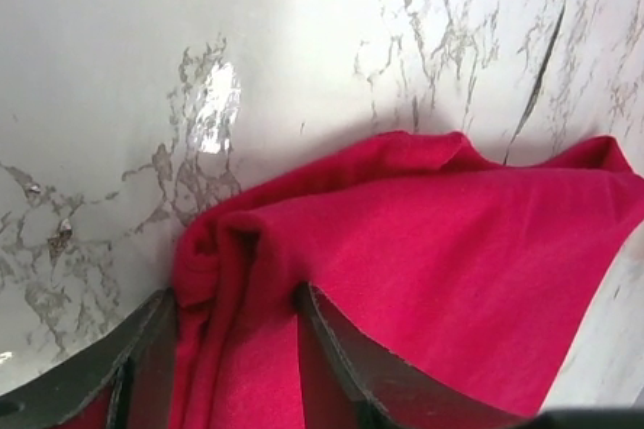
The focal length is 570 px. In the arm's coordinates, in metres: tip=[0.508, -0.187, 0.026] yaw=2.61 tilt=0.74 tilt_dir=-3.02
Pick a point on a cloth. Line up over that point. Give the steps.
Cloth: at (466, 260)
Spot straight below the gripper: (234, 300)
Gap right in the image ≈ 0.092 m
Gap up in the image ≈ -0.014 m (as if seen from straight overhead; perspective puts the point's pixel above the landing spot)
Image right, in the arm's axes = (cos(yaw), sin(yaw)) = (cos(2.61), sin(2.61)) = (-0.862, 0.507)
Image up, in the arm's axes = (-sin(yaw), cos(yaw)) = (-0.507, -0.862)
Move = gap right · image right + gap up · image up = 0.092 · (-0.862, 0.507) + (-0.014) · (-0.507, -0.862) = (-0.072, 0.059) m
Target = tip + move = (0.508, -0.187) + (-0.072, 0.059) = (0.436, -0.128) m
Distance to move = √((-0.072)² + 0.059²) = 0.093 m
Lined up before moving (within 0.02 m)? 0.093 ≥ 0.02, so no
